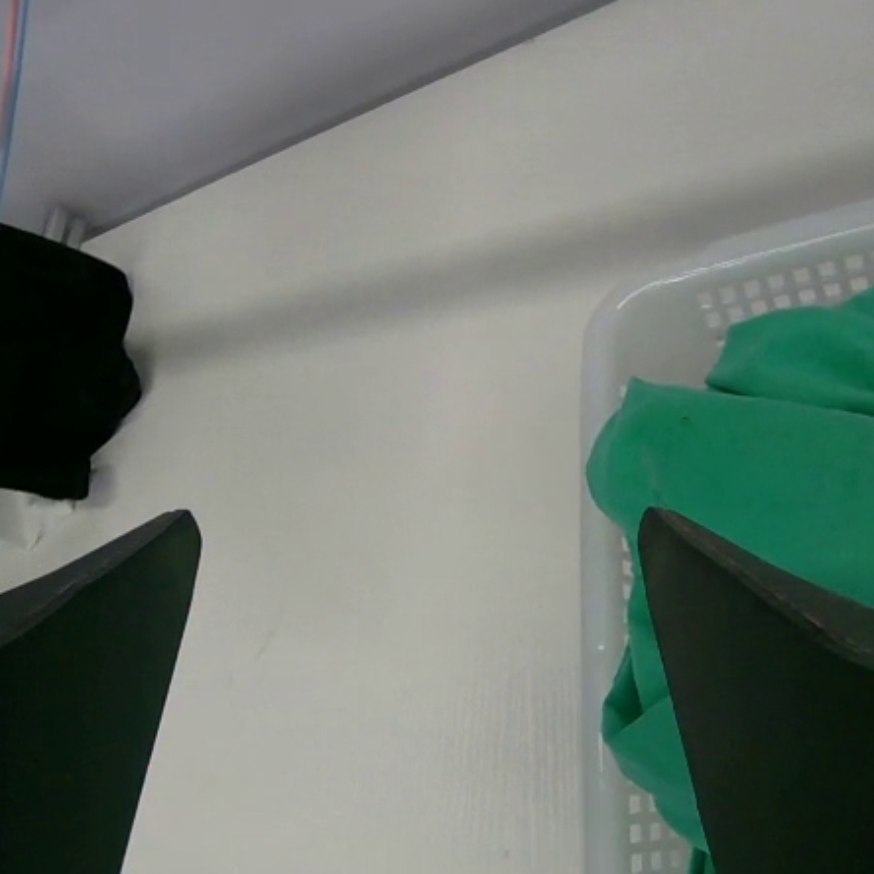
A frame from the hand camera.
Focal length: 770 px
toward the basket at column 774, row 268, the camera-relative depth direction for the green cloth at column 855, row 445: farther
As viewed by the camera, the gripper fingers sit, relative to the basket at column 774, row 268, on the left.
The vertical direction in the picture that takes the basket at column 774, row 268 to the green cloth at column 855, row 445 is down.
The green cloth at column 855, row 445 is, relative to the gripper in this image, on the right.
